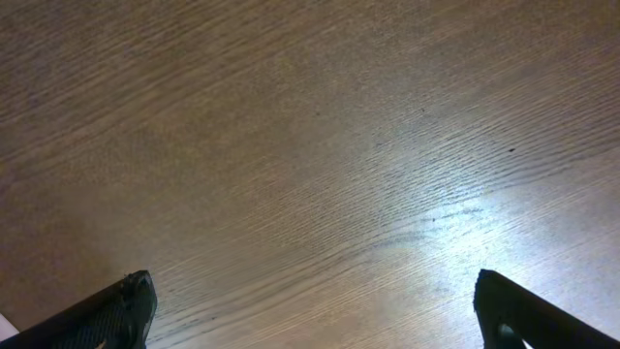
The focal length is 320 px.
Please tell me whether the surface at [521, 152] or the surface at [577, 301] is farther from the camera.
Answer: the surface at [577, 301]
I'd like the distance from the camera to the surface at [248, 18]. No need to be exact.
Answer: 187mm
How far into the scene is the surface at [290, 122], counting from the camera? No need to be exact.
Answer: 208mm
